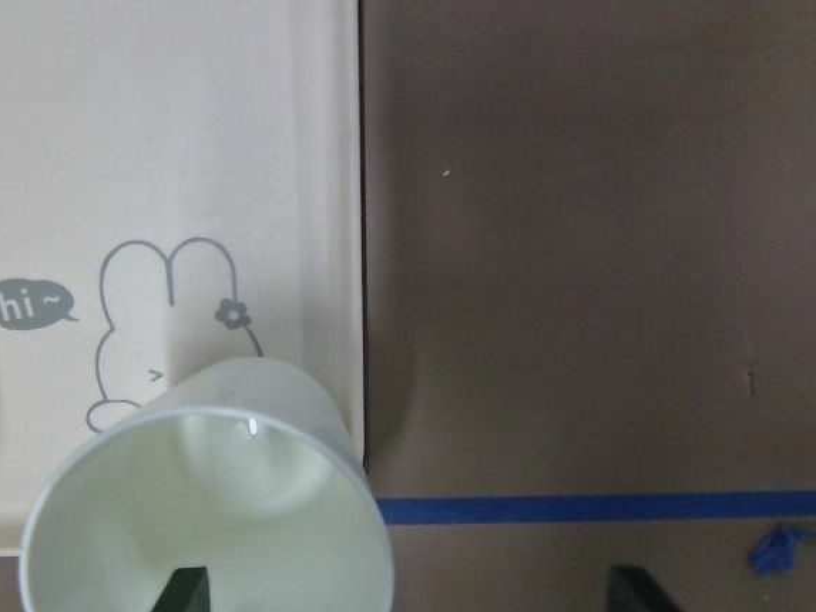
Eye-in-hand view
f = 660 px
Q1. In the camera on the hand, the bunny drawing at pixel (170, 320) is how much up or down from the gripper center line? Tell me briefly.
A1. About 2.3 inches up.

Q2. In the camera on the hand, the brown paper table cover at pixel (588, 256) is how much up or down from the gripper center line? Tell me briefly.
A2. About 3.1 inches up.

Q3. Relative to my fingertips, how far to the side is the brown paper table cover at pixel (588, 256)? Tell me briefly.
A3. That's 2.3 inches right.

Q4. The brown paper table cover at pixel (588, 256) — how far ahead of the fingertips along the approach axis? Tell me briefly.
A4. Around 2.3 inches to go.

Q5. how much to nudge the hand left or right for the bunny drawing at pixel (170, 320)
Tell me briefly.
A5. Looks like 2.9 inches left.

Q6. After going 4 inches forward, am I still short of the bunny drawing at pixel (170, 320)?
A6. no

